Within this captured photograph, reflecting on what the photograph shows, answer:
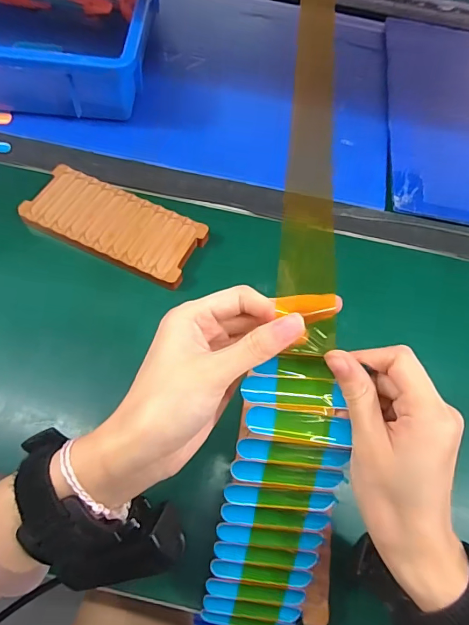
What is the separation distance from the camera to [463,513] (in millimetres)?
328

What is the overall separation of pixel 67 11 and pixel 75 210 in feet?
1.173

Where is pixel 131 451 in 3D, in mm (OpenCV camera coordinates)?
(-47, 64, 189)

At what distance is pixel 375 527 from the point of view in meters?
0.199

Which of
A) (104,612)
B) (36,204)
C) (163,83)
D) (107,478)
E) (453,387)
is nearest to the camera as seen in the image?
(107,478)

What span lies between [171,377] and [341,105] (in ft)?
1.565

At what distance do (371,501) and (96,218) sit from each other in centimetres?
34.8

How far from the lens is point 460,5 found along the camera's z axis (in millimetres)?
665

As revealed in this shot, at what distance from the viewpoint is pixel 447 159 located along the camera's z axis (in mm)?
501

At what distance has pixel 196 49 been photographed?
1.844 feet

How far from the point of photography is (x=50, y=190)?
0.423m

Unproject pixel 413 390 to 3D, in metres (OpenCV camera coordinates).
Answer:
(0.085, 0.037, 0.196)

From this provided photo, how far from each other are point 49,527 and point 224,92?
1.664 ft

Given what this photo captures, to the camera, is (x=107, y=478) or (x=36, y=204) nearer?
(x=107, y=478)

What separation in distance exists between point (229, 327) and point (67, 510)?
0.397ft

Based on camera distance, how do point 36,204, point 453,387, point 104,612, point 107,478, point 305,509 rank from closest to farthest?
point 107,478
point 305,509
point 453,387
point 36,204
point 104,612

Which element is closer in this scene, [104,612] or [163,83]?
[104,612]

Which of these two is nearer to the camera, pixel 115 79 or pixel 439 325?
pixel 439 325

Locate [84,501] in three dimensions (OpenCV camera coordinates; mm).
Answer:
(-72, 91, 199)

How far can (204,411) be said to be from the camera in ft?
0.644

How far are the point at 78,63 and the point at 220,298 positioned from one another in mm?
350

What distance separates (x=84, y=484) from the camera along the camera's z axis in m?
0.197

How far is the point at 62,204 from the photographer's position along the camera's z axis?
41.7cm
